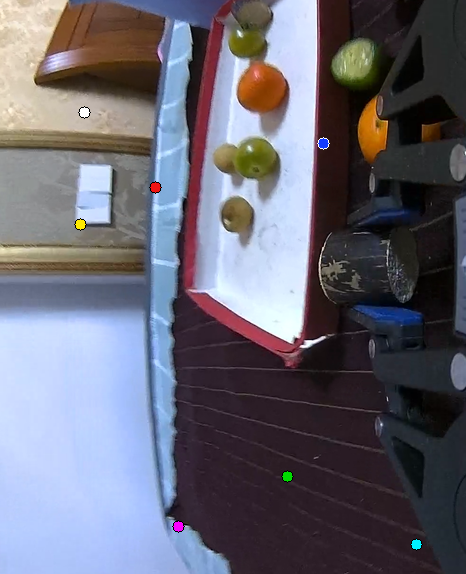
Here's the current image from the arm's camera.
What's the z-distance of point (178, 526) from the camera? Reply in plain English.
About 61.7 cm from the camera.

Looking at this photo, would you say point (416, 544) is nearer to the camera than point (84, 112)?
yes

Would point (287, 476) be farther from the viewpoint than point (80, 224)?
no

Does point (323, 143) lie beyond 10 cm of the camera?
yes

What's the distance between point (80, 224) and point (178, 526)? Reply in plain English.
Around 74.6 cm.

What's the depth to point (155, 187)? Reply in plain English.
59.5 cm or so.

